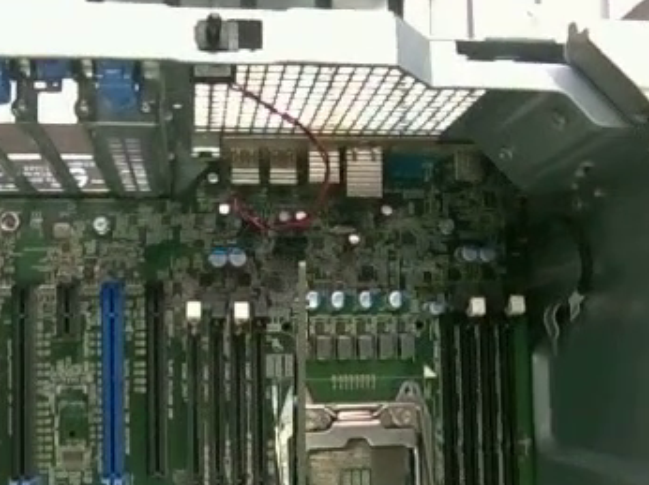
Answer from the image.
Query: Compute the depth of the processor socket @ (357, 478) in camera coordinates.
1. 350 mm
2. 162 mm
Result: 1.
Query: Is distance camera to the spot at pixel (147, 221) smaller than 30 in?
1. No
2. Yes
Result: 2.
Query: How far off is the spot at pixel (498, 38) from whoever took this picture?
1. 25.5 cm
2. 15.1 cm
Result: 1.
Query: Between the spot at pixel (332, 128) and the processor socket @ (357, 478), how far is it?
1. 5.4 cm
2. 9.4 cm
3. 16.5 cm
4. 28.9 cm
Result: 3.
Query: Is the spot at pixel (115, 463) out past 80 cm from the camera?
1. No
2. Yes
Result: 1.
